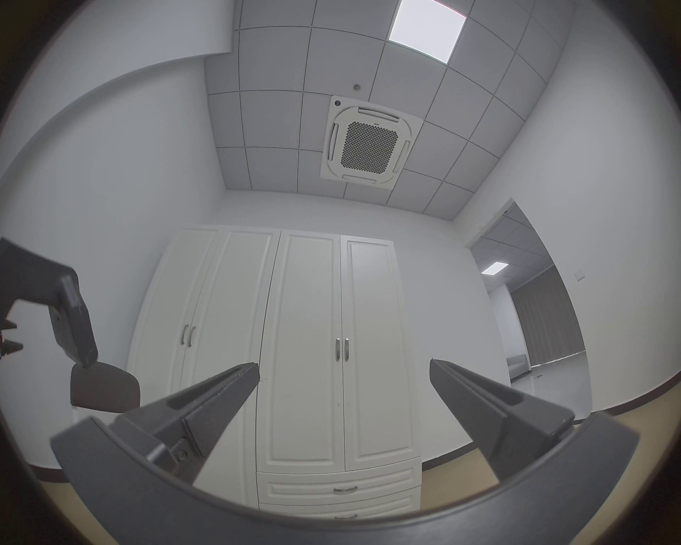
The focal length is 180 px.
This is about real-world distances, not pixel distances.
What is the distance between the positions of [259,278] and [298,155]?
59.91 inches

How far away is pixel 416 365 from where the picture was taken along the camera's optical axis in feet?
4.51

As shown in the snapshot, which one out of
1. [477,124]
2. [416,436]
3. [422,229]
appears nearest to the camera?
[416,436]

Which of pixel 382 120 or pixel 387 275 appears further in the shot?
pixel 382 120

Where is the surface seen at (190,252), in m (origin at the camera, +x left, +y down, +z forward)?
(0.951, -0.129, 0.960)

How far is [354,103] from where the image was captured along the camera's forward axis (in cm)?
130.3

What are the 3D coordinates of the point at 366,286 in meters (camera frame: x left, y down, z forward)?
(-0.153, 0.083, 1.078)

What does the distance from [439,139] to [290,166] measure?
5.478 ft

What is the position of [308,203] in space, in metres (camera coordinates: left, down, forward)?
(0.393, -0.843, 2.142)

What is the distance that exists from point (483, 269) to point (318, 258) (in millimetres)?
4615

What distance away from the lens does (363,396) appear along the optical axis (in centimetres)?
77.3

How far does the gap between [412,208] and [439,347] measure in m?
1.87

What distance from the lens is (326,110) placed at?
1362 millimetres

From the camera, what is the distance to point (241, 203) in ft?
6.43

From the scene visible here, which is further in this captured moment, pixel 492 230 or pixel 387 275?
pixel 492 230

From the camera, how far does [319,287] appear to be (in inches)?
40.04

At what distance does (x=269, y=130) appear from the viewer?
4.874 feet

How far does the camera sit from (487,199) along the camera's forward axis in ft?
6.26

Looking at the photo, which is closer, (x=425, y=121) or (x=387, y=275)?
(x=387, y=275)

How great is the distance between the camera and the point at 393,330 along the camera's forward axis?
3.188ft

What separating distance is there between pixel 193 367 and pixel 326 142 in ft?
6.92

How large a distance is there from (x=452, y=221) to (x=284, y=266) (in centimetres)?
274.7

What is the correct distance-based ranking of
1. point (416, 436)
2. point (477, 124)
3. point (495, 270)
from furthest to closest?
point (495, 270) → point (477, 124) → point (416, 436)
